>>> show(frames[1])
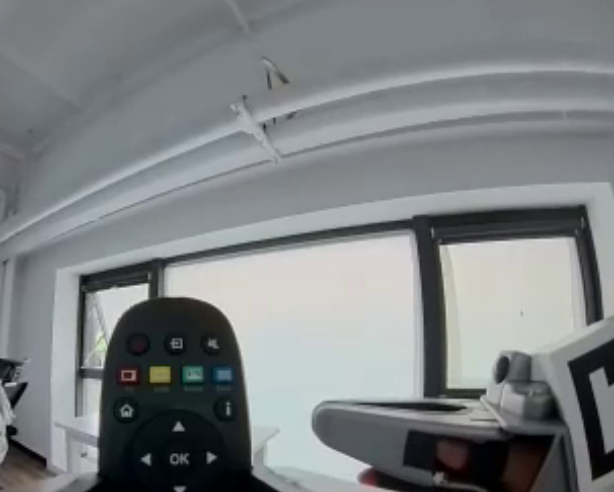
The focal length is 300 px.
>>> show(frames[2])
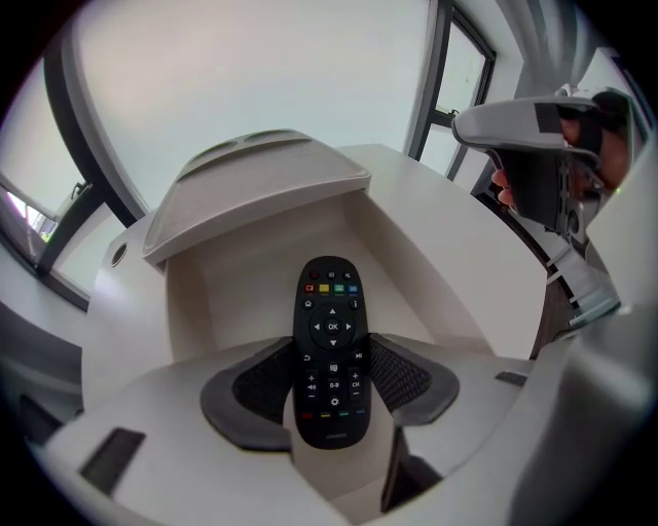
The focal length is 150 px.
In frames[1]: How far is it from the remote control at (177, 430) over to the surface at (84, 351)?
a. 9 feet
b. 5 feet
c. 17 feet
a. 9 feet
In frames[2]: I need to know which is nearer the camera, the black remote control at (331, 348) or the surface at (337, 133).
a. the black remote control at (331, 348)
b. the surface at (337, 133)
a. the black remote control at (331, 348)
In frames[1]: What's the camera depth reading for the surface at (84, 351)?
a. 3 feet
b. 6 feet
b. 6 feet
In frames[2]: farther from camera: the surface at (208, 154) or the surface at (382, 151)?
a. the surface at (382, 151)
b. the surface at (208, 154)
a. the surface at (382, 151)
